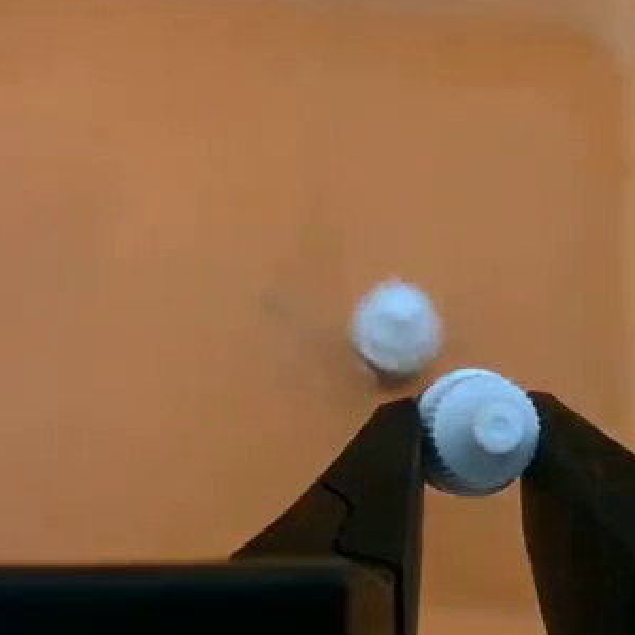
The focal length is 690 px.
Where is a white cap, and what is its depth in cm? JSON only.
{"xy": [480, 420], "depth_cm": 9.0}
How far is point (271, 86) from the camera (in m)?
0.194
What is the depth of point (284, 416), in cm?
16.9
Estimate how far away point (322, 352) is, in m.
0.174
